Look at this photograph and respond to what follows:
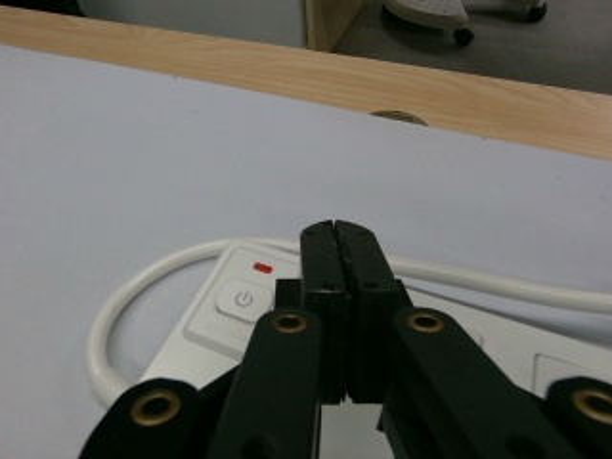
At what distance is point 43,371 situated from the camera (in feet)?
0.495

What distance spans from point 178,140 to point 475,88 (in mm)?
203

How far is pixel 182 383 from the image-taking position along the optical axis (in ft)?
0.199

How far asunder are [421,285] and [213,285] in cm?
8.1

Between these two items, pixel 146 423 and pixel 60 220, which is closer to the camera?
pixel 146 423

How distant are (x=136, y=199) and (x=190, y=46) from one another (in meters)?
0.202

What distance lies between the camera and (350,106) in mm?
287

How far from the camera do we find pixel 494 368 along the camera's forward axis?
0.061 m

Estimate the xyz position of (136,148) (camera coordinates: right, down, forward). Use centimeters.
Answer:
(-9.6, -4.6, 23.3)

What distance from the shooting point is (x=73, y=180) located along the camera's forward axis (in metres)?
0.219

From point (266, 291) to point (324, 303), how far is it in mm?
61

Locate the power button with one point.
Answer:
[241, 299]

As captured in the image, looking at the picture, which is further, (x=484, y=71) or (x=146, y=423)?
(x=484, y=71)

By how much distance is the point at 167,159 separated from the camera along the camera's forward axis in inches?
8.87

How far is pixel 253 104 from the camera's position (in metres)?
0.255

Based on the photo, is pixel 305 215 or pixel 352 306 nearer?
pixel 352 306

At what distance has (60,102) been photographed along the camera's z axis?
26.9cm

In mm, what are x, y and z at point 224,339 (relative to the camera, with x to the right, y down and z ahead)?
(-25, 34, 127)
